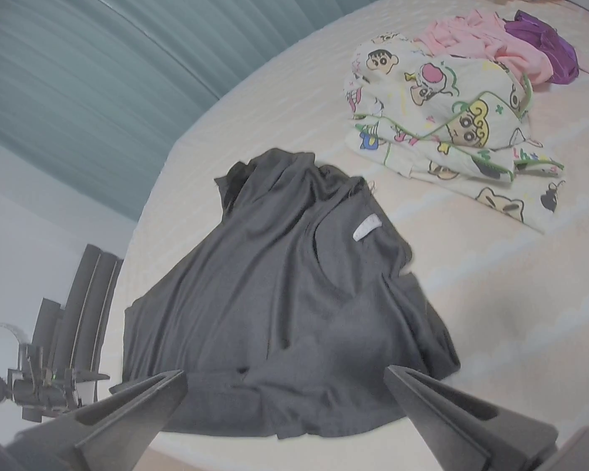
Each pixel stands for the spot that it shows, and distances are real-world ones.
the point at (250, 418) distance from the point at (172, 331): 0.22 metres
the point at (91, 365) depth estimate: 1.11 metres
depth to the point at (425, 211): 0.20 metres
viewer distance to the point at (426, 351): 0.13 metres
